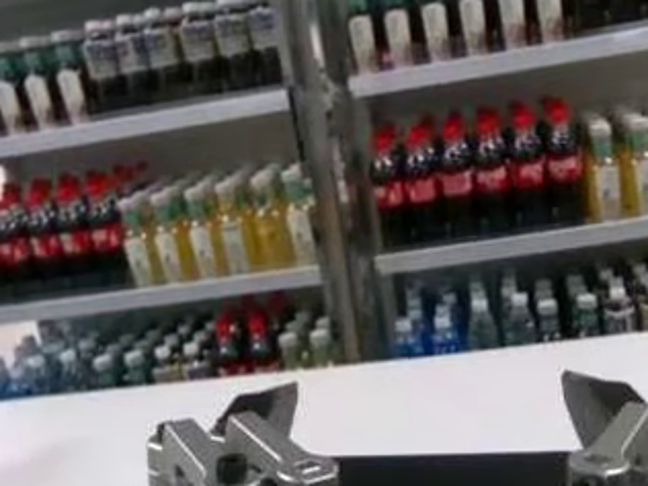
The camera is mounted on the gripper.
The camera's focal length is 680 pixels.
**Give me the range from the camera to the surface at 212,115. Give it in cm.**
141.1 centimeters.

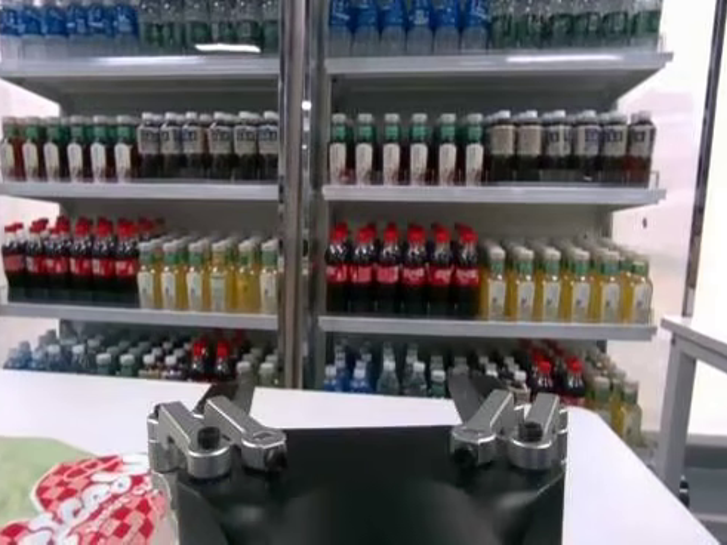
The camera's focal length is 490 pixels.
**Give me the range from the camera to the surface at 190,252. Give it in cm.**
137.5 centimeters.

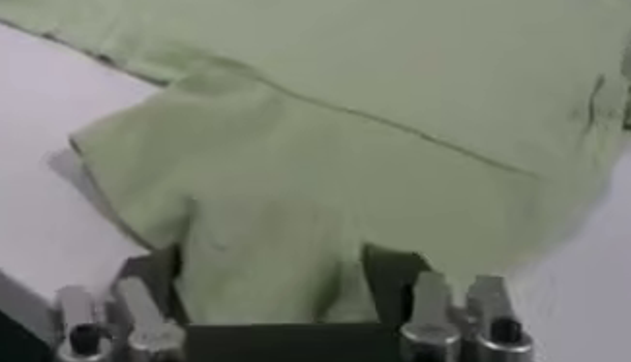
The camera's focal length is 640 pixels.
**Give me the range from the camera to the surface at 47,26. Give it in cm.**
38.8 centimeters.

